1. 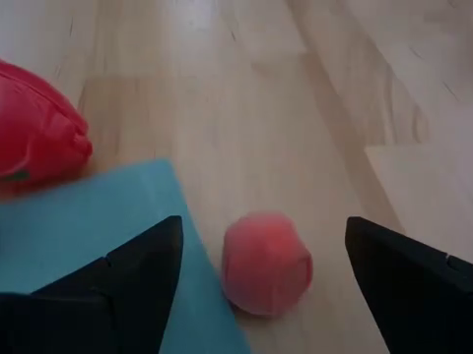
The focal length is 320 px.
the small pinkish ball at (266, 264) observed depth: 9.7 centimetres
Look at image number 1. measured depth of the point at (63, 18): 20.7 centimetres
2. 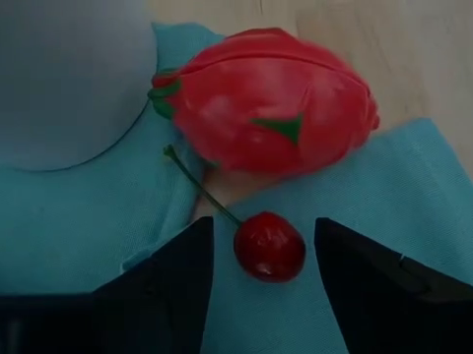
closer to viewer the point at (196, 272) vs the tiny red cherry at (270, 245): the point at (196, 272)
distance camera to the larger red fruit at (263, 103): 8.9 centimetres
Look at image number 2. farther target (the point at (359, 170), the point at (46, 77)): the point at (359, 170)
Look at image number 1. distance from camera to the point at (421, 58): 21.8 centimetres
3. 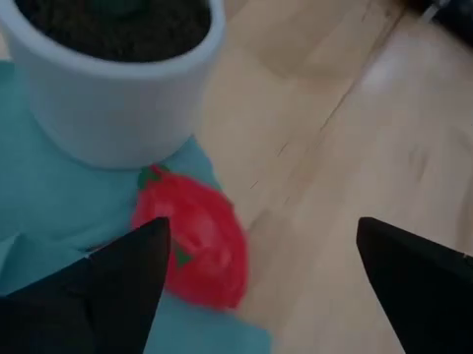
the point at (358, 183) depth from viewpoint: 23.7 centimetres
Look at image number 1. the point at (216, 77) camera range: 18.9 centimetres
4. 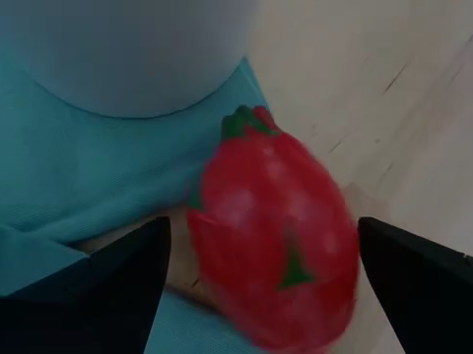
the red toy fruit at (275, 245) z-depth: 8.0 centimetres
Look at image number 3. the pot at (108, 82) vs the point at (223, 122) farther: the point at (223, 122)
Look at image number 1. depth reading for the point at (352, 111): 18.0 centimetres
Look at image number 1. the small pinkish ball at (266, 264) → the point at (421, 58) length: 20.0 centimetres
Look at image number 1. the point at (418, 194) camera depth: 15.1 centimetres
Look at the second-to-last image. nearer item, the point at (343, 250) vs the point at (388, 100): the point at (343, 250)
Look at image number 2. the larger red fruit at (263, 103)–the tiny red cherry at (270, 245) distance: 4.4 centimetres
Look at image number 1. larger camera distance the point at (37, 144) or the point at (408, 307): the point at (37, 144)
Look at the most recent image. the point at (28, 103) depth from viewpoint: 10.9 centimetres
